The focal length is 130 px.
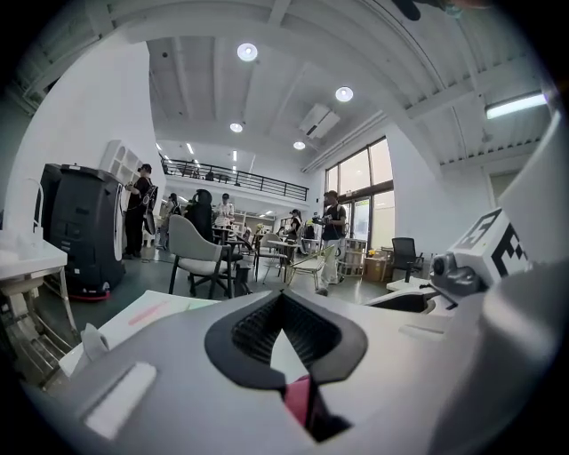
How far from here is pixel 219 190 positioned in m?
5.581

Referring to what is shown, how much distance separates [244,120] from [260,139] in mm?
1277

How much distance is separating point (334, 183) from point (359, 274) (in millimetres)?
4255

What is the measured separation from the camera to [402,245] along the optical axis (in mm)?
1895

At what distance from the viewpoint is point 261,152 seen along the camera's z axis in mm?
6268

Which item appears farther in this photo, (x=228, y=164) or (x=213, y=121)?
(x=228, y=164)

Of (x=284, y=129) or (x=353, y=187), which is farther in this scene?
(x=284, y=129)

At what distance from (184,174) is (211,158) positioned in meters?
1.720

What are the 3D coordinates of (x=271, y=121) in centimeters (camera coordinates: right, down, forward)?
(-33.2, -472.1, 526.8)

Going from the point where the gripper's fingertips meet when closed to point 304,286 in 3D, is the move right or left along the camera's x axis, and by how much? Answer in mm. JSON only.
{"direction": "right", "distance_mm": 393}

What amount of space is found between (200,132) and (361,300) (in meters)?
8.166

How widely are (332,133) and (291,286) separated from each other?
20.569ft

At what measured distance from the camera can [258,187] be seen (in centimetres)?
640.2

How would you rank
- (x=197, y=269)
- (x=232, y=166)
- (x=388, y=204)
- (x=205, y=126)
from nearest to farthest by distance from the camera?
(x=197, y=269) < (x=388, y=204) < (x=205, y=126) < (x=232, y=166)

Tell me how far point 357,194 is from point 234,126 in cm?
537.8

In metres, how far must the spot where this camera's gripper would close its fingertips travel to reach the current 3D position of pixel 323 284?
2.173

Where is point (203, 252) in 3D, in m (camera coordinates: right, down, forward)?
(-0.498, 0.191, 0.805)

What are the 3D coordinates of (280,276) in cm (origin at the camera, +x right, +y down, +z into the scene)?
(2.9, 97.0, 235.1)

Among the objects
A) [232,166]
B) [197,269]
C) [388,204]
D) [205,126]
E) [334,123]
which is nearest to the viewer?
[197,269]

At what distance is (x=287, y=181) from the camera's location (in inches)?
275.23

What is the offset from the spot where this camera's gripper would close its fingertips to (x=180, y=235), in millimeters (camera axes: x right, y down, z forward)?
(-648, 20, 653)

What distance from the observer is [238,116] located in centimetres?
516.2

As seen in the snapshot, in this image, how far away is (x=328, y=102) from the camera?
3.657 m

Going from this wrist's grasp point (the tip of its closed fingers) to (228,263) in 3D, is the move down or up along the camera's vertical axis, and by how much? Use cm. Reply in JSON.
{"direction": "down", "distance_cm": 25.8}

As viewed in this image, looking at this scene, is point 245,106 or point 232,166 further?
point 232,166

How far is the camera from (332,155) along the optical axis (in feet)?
17.650

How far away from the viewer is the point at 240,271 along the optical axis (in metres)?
0.394
